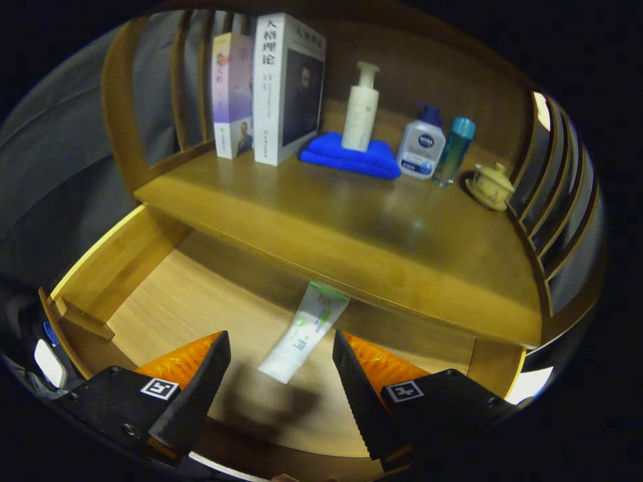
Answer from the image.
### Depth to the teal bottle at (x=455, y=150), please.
25.8 cm

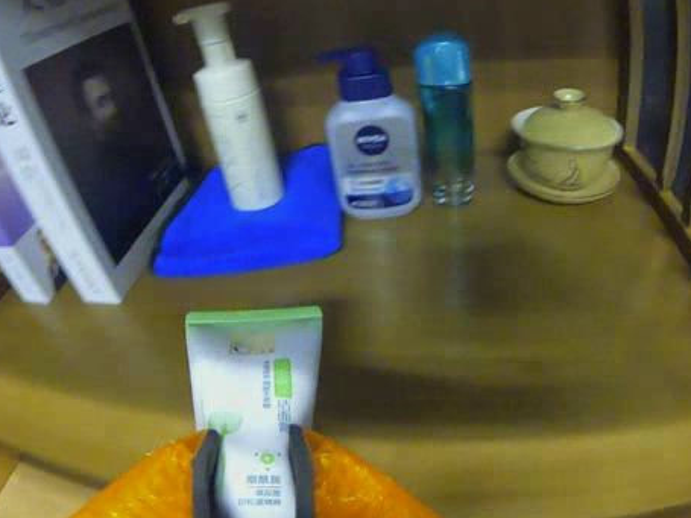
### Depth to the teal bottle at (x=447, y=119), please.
32.1 cm

